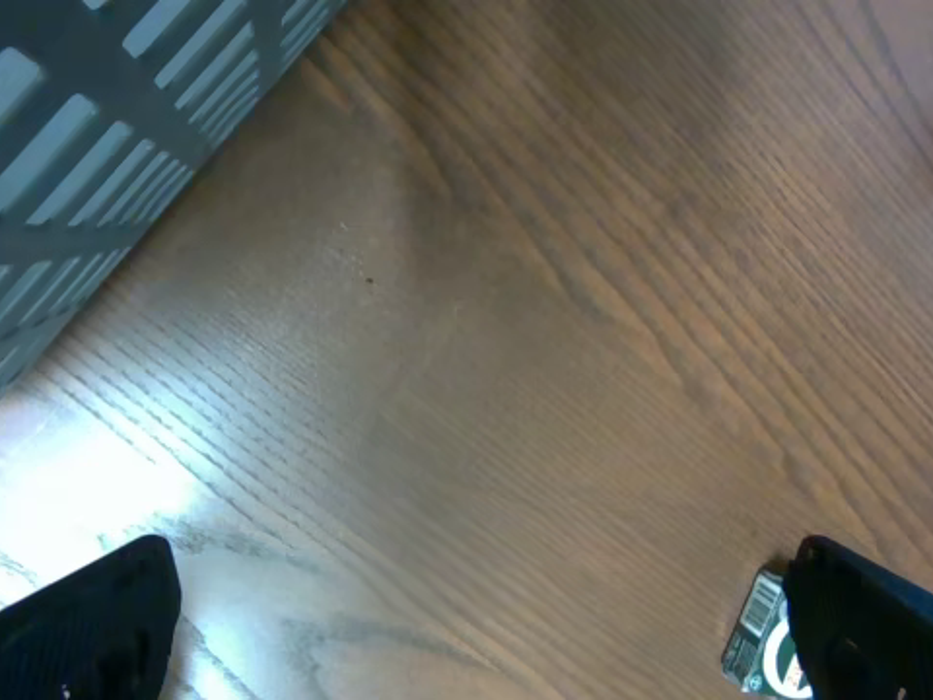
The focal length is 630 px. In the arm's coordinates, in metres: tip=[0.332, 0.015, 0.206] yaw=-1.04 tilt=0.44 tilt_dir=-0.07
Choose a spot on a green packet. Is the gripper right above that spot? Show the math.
Green packet: at (759, 658)
Spot straight below the gripper: (360, 379)
Gap right in the picture ≈ 0.219 m
Gap up in the picture ≈ -0.164 m
Picture right, in the arm's axes = (cos(yaw), sin(yaw)) = (cos(-1.04), sin(-1.04)) = (0.506, -0.862)
Picture up, in the arm's axes = (-sin(yaw), cos(yaw)) = (0.862, 0.506)
Move = gap right · picture right + gap up · picture up = 0.219 · (0.506, -0.862) + (-0.164) · (0.862, 0.506) = (-0.031, -0.272) m
Goal = tip + move = (0.332, 0.015) + (-0.031, -0.272) = (0.301, -0.257) m
Length of the move = √((-0.031)² + (-0.272)²) = 0.274 m
Lined up (within 0.02 m)? 0.274 ≥ 0.02, so no
